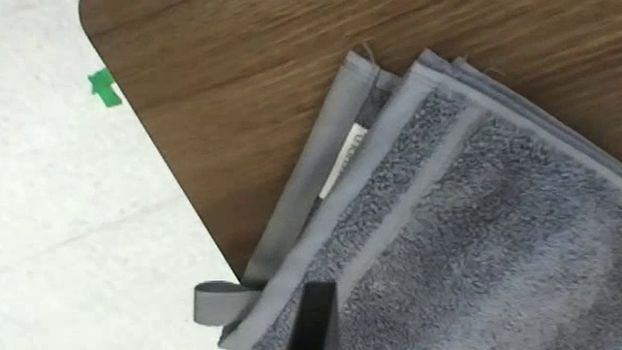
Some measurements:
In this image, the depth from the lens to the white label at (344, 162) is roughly 32.4 centimetres.
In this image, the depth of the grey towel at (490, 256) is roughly 31.6 centimetres.
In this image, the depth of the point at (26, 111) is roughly 109.3 centimetres.
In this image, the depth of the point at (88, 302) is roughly 121.8 centimetres.
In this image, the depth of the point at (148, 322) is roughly 122.0 centimetres.
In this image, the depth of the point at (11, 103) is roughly 109.0 centimetres.
